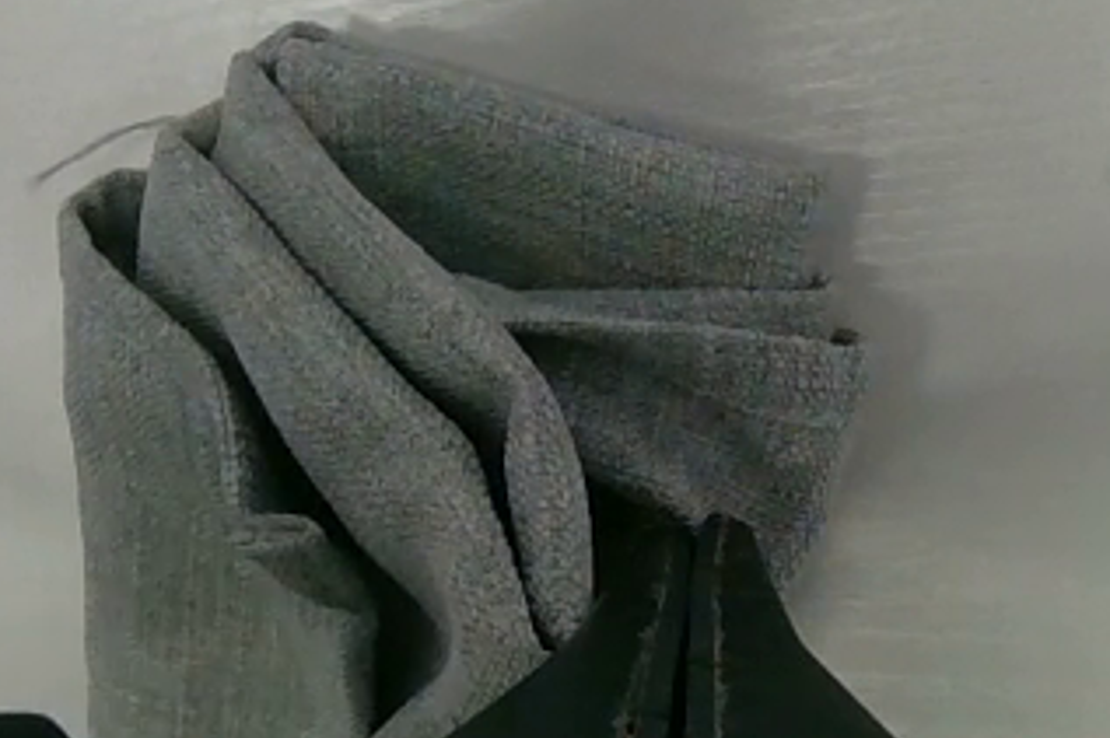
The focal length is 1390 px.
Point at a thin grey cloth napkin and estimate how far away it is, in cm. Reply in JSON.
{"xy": [397, 302], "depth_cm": 15.5}
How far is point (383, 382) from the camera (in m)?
0.154
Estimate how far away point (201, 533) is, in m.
0.174
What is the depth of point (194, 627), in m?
0.180
